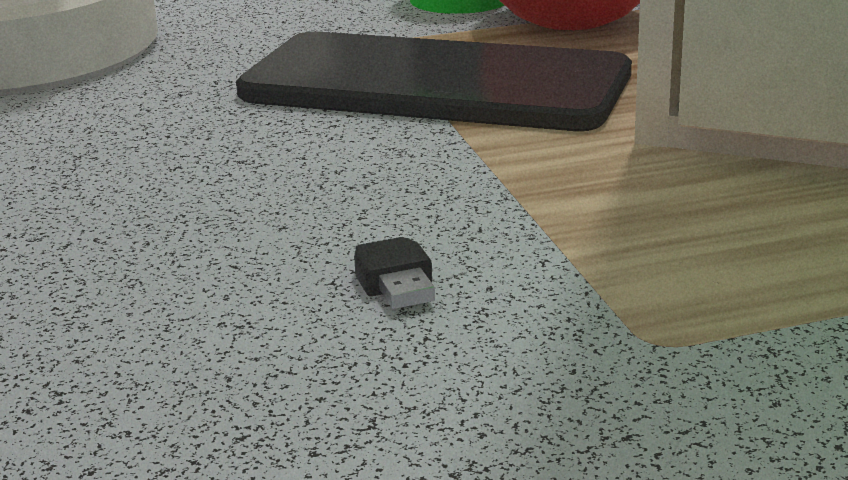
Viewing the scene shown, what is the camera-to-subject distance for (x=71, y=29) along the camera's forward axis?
19.81 inches

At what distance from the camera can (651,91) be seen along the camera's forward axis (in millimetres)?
428

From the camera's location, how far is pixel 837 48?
1.267ft

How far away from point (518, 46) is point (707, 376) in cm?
23.3

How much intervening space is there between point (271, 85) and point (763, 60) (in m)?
0.18

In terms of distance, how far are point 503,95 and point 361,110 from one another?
5.3cm

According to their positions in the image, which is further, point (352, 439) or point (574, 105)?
point (574, 105)

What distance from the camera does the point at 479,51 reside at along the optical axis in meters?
0.51

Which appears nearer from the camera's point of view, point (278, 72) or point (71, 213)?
point (71, 213)

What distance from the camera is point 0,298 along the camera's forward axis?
1.166ft

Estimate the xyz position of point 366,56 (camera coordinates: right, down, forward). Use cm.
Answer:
(-2.3, -7.2, 50.6)

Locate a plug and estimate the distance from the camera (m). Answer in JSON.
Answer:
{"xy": [395, 271], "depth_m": 0.347}

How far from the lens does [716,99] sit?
1.338 feet

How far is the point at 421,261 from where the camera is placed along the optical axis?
1.143 ft

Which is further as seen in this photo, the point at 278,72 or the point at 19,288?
the point at 278,72

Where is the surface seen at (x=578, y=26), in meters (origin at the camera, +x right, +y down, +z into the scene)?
(0.065, -0.090, 0.538)

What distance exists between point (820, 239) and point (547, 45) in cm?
19.7

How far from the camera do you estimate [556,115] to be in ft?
1.47
